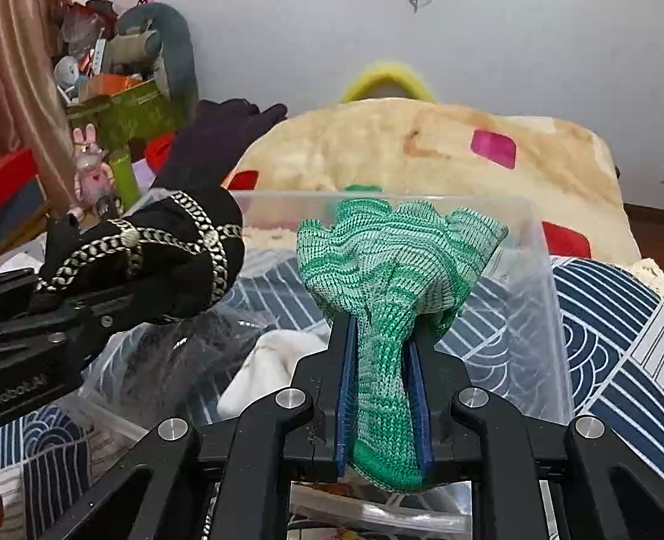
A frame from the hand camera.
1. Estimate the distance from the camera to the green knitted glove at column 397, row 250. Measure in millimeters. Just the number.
117
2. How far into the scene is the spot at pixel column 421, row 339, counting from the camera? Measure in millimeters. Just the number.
99
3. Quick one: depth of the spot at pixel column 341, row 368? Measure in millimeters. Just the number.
89
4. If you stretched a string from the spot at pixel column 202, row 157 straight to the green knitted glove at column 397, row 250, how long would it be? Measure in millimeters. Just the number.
681
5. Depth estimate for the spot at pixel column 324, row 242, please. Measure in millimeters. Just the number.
134
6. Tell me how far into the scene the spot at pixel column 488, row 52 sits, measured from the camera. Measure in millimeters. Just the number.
1126
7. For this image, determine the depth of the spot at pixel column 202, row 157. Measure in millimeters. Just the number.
701
